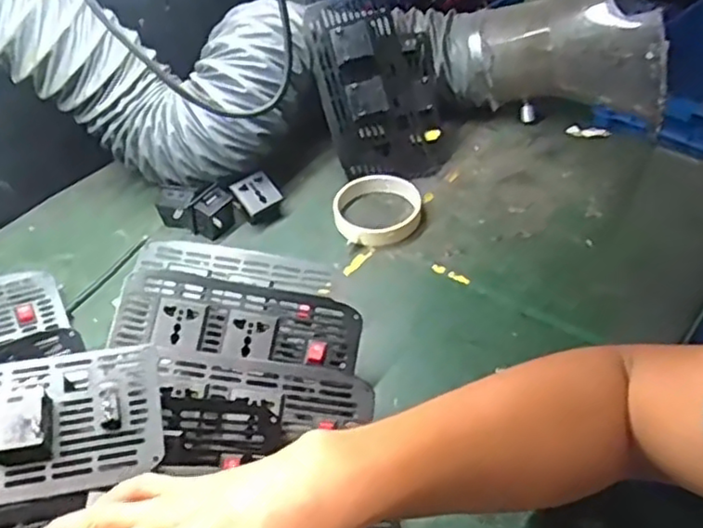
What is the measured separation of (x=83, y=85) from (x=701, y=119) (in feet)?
4.309

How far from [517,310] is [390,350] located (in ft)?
0.384

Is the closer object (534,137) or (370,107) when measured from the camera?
(370,107)

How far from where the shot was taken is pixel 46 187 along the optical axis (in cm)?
74.2

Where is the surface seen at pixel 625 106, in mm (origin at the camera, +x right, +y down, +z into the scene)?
(278, -160, 709)

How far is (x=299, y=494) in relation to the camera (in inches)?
12.00

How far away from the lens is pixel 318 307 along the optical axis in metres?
0.531

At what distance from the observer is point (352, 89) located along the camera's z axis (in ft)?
2.199

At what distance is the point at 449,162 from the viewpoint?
0.724 metres

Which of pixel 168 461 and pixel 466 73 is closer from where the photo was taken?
pixel 168 461

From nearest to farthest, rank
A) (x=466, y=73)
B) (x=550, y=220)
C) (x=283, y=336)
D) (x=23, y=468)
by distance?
(x=23, y=468) < (x=283, y=336) < (x=550, y=220) < (x=466, y=73)

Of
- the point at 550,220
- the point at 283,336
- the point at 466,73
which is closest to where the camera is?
the point at 283,336

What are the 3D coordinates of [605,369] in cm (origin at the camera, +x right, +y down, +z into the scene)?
(14.8, 6.2, 40.7)

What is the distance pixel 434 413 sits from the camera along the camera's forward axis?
0.370 meters

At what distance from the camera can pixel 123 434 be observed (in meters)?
0.424

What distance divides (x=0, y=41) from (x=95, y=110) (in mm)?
99

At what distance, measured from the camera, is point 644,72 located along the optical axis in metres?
0.656

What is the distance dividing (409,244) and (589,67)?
0.840ft

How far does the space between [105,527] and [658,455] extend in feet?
0.951

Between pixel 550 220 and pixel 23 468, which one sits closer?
pixel 23 468

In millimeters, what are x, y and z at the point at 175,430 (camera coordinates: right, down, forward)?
(-115, 109, 441)

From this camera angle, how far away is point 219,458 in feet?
1.451

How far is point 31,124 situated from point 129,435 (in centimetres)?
41.0
